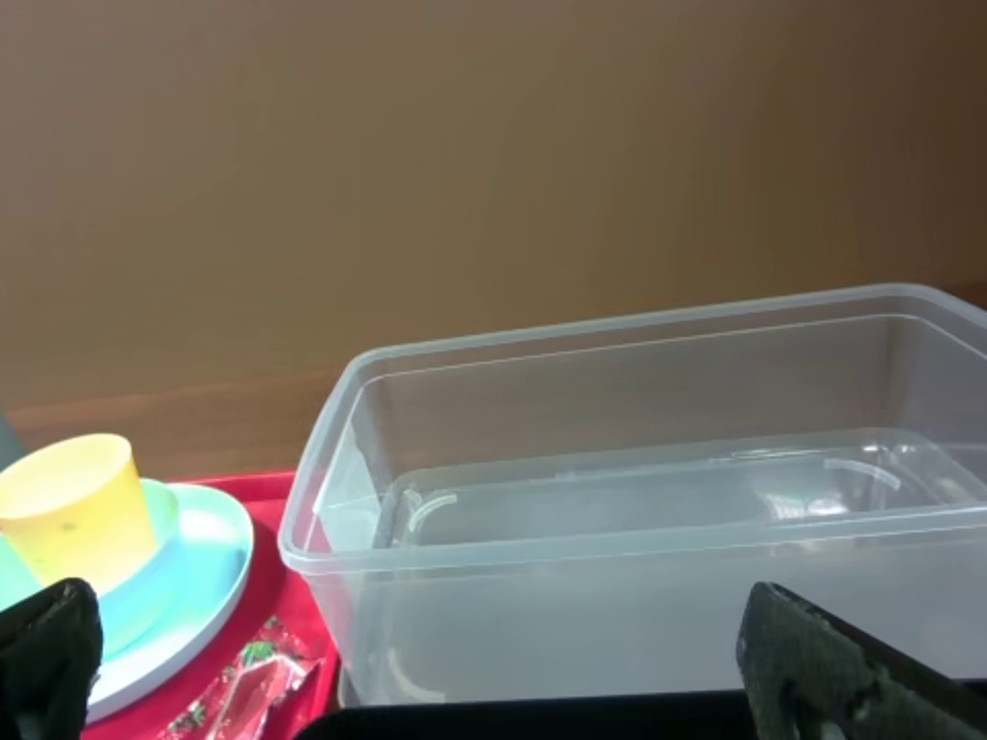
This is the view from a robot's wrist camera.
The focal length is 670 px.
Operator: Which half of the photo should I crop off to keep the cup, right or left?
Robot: right
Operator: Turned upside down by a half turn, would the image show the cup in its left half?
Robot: no
